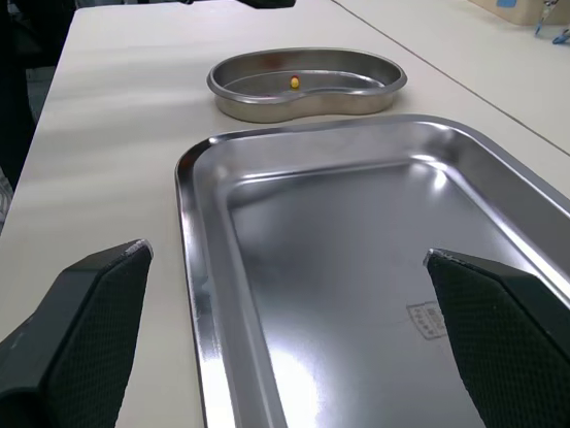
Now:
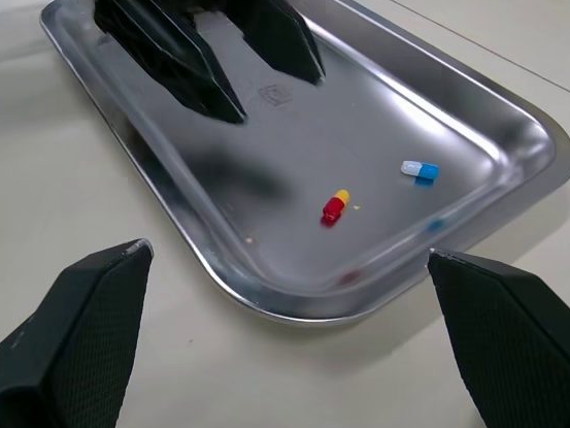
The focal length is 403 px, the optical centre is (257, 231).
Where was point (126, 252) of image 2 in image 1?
on the gripper
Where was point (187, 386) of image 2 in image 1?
out of view
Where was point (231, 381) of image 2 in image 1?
out of view
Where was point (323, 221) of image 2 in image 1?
out of view
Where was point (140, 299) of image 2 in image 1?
on the gripper
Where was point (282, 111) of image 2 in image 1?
[436, 355]
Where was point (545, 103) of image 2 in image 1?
out of view
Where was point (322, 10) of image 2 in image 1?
[511, 194]
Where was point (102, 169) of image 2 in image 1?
[174, 399]
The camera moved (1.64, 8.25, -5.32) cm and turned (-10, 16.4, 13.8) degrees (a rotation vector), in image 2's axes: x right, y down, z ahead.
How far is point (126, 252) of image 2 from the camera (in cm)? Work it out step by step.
Match in image 1: it moves with the camera, so can't triangulate
Depth by eye ≈ 8.7 cm
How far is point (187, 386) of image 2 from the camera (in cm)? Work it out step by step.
Match in image 1: out of view, so can't triangulate
Depth by eye ≈ 14.0 cm
